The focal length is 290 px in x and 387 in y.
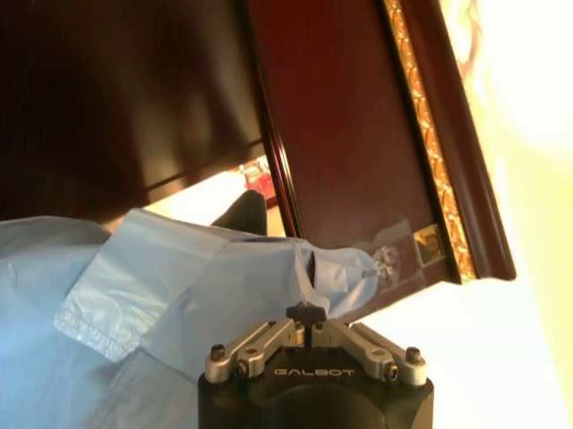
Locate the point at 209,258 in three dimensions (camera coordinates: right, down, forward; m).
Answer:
(-0.067, 0.026, 0.242)

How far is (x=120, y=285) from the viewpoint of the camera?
0.23m

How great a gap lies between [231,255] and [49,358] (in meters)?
0.16

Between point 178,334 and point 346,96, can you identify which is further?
point 346,96

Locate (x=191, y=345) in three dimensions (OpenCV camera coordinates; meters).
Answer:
(-0.084, 0.081, 0.246)

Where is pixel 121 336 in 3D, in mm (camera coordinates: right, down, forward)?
(-138, 73, 236)

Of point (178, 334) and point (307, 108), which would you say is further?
point (307, 108)

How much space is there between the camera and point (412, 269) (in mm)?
269

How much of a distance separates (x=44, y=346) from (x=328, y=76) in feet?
1.00

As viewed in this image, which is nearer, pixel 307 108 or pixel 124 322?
pixel 124 322

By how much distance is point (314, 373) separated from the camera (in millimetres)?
129

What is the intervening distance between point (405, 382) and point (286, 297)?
13.6cm

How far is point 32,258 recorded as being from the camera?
8.83 inches

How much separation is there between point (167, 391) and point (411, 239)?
233 millimetres

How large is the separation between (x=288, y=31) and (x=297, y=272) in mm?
174

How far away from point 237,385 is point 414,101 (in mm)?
244

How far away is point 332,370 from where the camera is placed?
5.15 inches

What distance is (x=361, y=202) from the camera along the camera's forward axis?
273 millimetres

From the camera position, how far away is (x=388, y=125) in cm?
28.0

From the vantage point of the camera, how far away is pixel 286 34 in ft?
0.93

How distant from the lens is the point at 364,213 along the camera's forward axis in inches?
10.73
